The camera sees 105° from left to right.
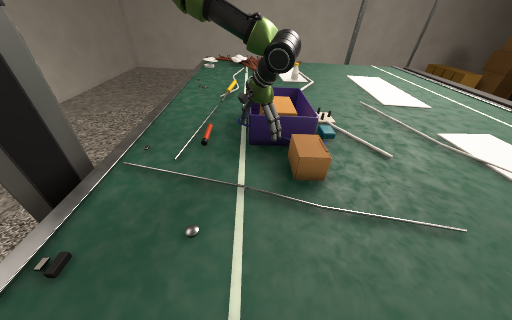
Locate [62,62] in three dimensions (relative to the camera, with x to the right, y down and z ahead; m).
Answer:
(-2.755, -1.388, 2.818)

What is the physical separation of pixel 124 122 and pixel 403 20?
574.7cm

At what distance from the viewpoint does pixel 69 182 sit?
31.76 inches

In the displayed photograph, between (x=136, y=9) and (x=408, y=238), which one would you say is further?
(x=136, y=9)

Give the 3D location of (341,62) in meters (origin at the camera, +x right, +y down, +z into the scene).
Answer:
(2.050, -2.338, 4.746)

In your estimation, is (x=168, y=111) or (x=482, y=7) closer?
(x=168, y=111)

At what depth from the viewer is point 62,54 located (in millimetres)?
2815

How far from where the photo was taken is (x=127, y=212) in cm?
50.6

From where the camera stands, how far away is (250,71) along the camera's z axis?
1.791 meters

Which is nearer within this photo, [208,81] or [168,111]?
[168,111]

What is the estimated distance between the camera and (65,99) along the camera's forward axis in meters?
2.880

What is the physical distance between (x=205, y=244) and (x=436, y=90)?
209.4cm

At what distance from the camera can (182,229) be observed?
18.71 inches

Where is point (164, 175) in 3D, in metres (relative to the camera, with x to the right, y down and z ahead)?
(-0.289, 0.049, 0.624)

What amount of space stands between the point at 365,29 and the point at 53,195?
5.674 metres

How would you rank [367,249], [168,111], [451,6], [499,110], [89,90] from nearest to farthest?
[367,249] → [168,111] → [499,110] → [89,90] → [451,6]

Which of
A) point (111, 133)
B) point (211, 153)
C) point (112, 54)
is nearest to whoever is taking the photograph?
point (211, 153)

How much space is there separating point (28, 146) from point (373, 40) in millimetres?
5786

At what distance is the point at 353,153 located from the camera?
784 mm

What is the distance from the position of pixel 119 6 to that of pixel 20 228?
467.9 centimetres

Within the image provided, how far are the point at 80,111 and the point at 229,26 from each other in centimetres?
316.6

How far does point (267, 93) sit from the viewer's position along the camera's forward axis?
1.756 ft

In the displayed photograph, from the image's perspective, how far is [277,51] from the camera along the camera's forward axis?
430 millimetres
